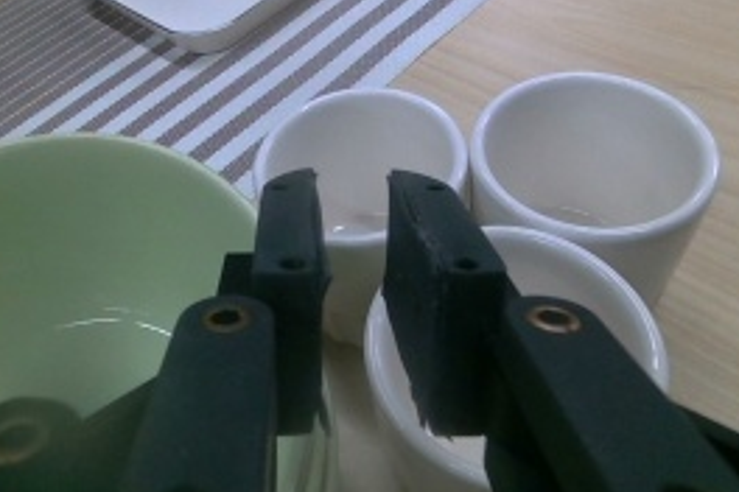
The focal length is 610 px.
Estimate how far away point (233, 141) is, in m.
0.296
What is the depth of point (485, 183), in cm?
16.5
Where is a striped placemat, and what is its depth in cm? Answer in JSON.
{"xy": [46, 65], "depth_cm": 37.3}
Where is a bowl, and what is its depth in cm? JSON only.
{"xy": [552, 266], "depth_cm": 15.0}
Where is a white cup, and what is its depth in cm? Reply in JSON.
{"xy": [594, 155], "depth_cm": 19.8}
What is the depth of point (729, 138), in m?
0.243
